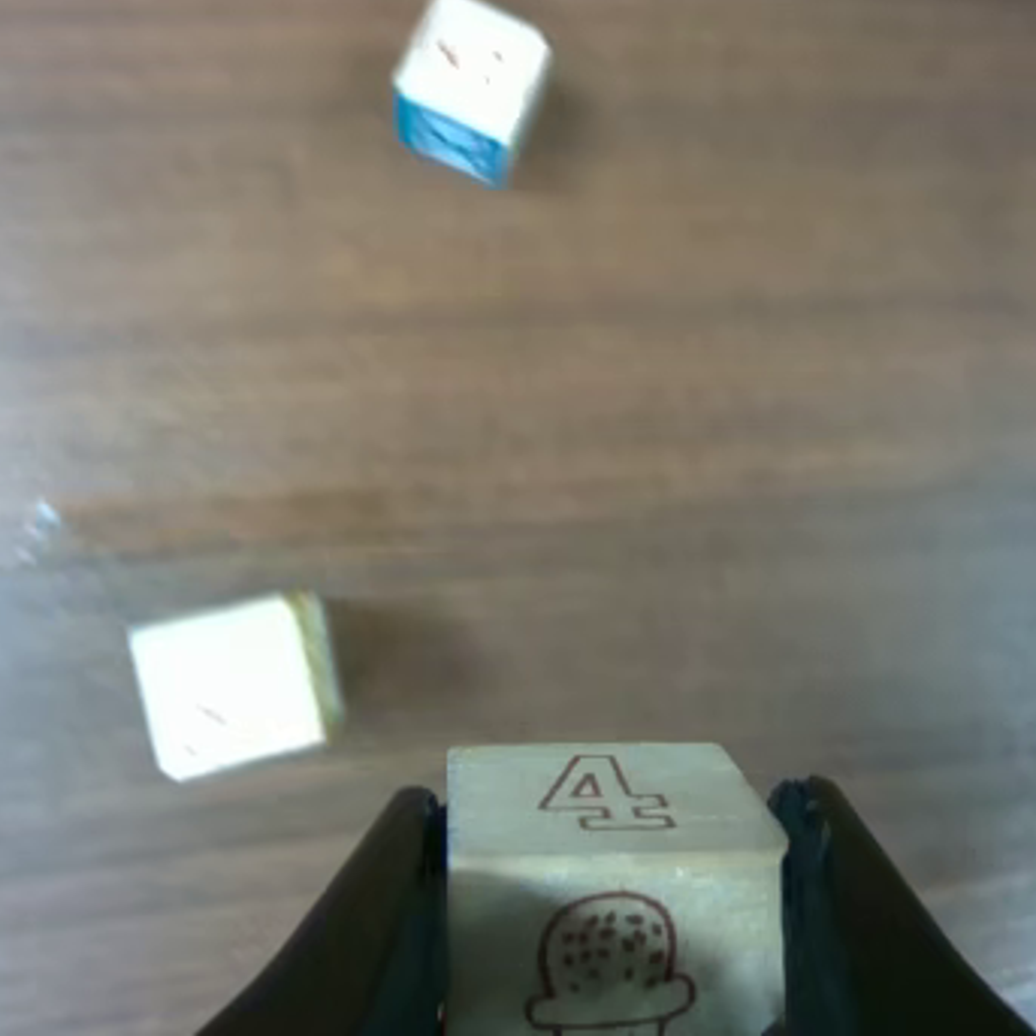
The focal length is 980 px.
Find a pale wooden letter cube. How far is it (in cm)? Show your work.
Position in the image: (611, 838)
Endpoints: (448, 889), (777, 889)
Span in the image = 777 - 448 = 329 px
Real span ~ 2.7 cm
Distance = focal length * real span / span in the image = 980 * 2.7 / 329 = 8.0 cm
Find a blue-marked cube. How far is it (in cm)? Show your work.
Position in the image: (472, 70)
Endpoints: (436, 158), (500, 14)
Span in the image = sqrt((500 - 436)**2 + (158 - 14)**2) = 158 px
Real span ~ 4.0 cm
Distance = focal length * real span / span in the image = 980 * 4.0 / 158 = 24.8 cm
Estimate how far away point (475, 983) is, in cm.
7.9
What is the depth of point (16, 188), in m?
0.250
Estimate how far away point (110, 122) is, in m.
0.256
